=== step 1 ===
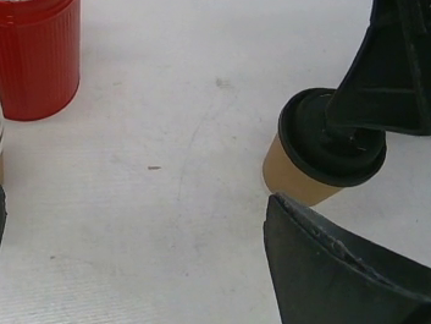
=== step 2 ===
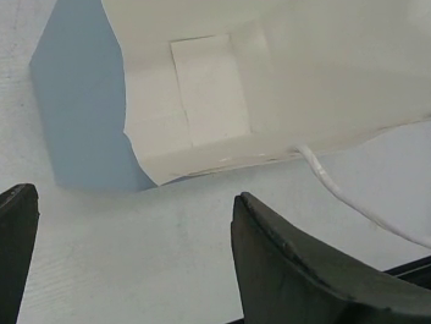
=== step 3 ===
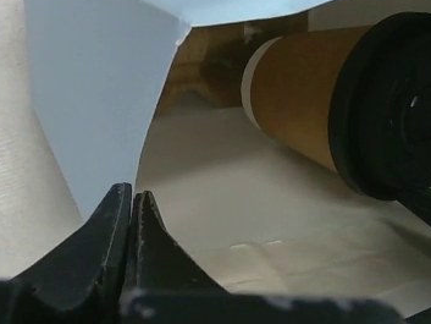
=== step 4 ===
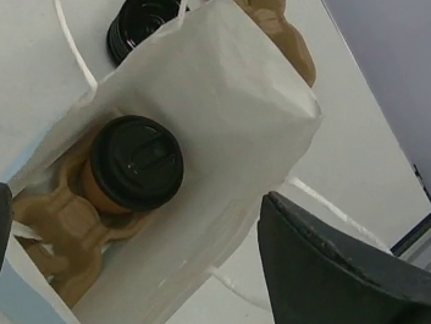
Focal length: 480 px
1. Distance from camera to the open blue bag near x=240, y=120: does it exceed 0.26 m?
yes
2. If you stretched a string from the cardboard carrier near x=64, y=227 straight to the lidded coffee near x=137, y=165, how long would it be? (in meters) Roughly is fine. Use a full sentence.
The distance of the cardboard carrier near x=64, y=227 from the lidded coffee near x=137, y=165 is about 0.09 m.
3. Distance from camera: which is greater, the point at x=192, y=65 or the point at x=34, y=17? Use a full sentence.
When the point at x=192, y=65 and the point at x=34, y=17 are compared by camera distance, the farther is the point at x=34, y=17.
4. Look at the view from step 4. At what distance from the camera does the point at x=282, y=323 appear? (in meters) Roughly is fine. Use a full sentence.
From where the picture was taken, the point at x=282, y=323 is about 0.13 m away.
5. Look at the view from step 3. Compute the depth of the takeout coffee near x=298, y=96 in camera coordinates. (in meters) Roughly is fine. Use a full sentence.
The takeout coffee near x=298, y=96 appears at a camera distance of 0.25 m.
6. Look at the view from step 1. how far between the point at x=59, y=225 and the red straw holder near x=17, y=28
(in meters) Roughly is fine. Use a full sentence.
Measured point to point, the point at x=59, y=225 and the red straw holder near x=17, y=28 are 0.17 m apart.
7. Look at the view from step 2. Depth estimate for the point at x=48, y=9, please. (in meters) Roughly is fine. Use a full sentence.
The depth of the point at x=48, y=9 is 0.41 m.
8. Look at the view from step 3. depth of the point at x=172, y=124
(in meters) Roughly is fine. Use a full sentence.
The point at x=172, y=124 is at a depth of 0.35 m.
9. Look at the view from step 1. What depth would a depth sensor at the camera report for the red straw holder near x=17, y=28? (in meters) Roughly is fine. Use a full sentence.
The red straw holder near x=17, y=28 has a depth from the camera of 0.33 m.
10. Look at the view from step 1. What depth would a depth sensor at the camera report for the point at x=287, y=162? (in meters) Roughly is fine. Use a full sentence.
The distance from the camera to the point at x=287, y=162 comes out to 0.40 m.
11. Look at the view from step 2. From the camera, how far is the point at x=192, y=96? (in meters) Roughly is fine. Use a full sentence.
The point at x=192, y=96 is at a depth of 0.48 m.
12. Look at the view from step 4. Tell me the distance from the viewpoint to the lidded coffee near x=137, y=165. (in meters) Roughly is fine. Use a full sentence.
Along the camera's viewing axis, the lidded coffee near x=137, y=165 is 0.42 m out.
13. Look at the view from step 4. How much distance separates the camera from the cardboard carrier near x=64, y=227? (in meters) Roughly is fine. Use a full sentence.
From where the picture was taken, the cardboard carrier near x=64, y=227 is about 0.43 m away.
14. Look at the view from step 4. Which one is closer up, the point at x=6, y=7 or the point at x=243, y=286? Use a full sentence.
The point at x=6, y=7 and the point at x=243, y=286 differ in depth, and the closer of them is the point at x=6, y=7.
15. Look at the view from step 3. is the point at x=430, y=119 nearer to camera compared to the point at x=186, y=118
yes
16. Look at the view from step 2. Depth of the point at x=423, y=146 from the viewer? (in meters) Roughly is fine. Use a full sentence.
The distance from the camera to the point at x=423, y=146 comes out to 0.62 m.
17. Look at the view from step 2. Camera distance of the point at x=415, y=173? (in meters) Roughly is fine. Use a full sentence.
The depth of the point at x=415, y=173 is 0.62 m.
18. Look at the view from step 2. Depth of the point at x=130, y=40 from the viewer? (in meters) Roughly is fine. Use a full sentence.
The camera is separated from the point at x=130, y=40 by 0.45 m.
